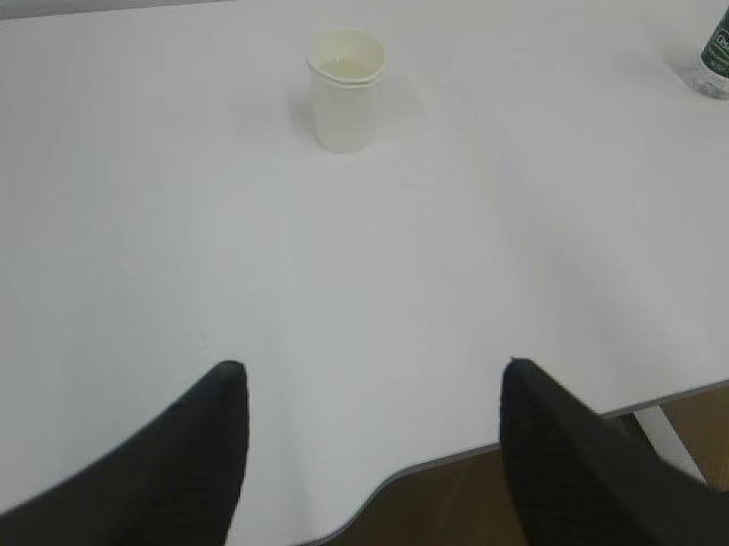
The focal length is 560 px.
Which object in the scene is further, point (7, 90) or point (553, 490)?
point (7, 90)

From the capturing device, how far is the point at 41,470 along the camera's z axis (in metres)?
0.330

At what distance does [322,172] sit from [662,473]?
437mm

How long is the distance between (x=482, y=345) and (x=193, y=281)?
0.708 feet

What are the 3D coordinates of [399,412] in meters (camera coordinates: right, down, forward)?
(0.022, 0.102, 0.363)

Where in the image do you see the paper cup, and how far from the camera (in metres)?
(347,90), 0.457 metres

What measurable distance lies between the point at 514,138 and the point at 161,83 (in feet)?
1.143

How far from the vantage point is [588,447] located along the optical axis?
0.277 ft

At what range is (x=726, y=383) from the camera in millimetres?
398

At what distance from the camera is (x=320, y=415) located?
359 millimetres

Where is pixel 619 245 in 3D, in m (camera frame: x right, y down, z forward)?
(0.207, -0.008, 0.459)

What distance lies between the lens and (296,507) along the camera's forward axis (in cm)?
32.5

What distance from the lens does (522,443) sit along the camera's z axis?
0.344 ft

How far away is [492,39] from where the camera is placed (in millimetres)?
633

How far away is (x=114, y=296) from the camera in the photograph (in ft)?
1.331

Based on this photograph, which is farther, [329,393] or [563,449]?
[329,393]

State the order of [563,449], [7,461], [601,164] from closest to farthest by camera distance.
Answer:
[563,449], [7,461], [601,164]

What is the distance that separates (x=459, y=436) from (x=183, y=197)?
289mm
